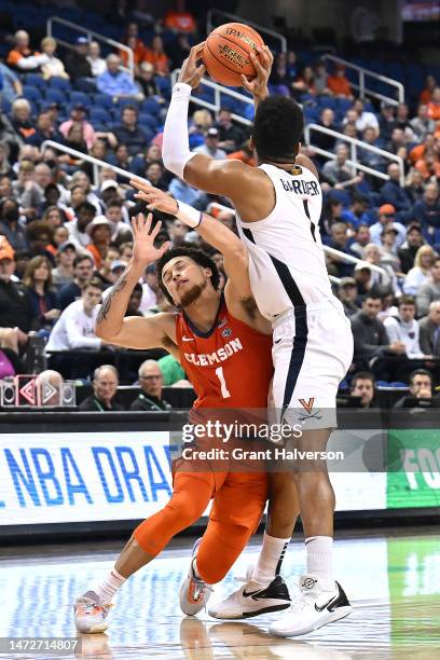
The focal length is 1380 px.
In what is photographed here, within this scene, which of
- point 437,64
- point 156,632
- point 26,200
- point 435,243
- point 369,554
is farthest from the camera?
point 437,64

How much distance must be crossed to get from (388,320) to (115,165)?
468 cm

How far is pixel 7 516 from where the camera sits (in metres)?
10.7

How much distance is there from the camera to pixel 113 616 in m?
6.98

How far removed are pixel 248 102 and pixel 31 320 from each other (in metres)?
9.88

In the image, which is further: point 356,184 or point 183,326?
point 356,184

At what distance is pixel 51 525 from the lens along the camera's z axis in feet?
35.6

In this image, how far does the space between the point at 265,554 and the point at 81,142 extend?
1152 cm

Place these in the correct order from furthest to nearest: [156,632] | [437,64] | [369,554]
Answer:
1. [437,64]
2. [369,554]
3. [156,632]

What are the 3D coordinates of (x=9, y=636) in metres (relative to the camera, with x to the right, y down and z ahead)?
(-0.95, 1.38, 6.18)

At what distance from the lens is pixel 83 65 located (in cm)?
2034

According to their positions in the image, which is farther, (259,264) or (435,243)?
(435,243)

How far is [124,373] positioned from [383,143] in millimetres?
11163

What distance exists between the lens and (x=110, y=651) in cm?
582

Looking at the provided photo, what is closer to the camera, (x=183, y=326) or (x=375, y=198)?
(x=183, y=326)

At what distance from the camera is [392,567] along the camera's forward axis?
9.10 meters

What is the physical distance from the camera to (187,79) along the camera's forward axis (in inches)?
266

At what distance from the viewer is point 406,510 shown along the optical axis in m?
12.4

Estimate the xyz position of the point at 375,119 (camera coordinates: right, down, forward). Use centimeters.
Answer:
(269, -364, 2375)

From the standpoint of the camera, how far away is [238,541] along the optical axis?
6867 mm

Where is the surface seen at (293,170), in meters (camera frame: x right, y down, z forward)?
(0.36, -0.78, 6.71)

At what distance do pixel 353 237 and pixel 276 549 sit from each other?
12429 mm

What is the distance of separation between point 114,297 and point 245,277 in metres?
0.67
